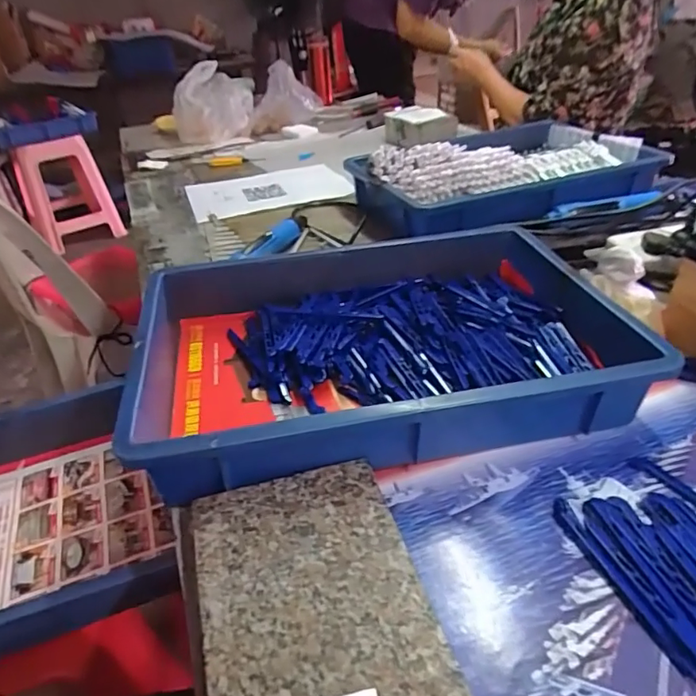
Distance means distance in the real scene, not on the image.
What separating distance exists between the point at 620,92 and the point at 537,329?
93.6 cm

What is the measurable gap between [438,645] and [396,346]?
0.294 m

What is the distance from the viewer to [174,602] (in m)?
0.927

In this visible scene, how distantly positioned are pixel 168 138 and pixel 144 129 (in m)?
0.153

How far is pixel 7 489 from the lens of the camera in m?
0.630

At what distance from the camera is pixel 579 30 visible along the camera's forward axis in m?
1.053

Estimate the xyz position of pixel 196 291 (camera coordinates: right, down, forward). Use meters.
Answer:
(-0.171, -0.064, 0.585)

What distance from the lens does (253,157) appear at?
1.199m

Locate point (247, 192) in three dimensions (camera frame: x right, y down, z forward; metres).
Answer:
(-0.199, -0.307, 1.030)

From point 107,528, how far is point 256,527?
1.051 feet

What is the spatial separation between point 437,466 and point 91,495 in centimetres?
43.3

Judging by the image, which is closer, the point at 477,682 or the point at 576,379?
the point at 477,682

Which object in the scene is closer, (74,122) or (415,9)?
(415,9)

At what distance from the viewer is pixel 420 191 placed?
82.1 centimetres

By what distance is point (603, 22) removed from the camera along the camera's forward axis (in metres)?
1.046

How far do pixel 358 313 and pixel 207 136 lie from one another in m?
0.953

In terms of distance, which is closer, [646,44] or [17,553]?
[17,553]

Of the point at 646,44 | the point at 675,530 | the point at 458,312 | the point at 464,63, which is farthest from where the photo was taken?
the point at 464,63

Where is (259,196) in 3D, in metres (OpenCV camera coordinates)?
(-0.170, -0.290, 0.998)

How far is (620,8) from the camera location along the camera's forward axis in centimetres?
103.4

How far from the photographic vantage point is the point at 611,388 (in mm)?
402

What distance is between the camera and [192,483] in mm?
374

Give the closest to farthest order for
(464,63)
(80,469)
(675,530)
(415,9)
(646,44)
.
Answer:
(675,530) → (80,469) → (646,44) → (464,63) → (415,9)
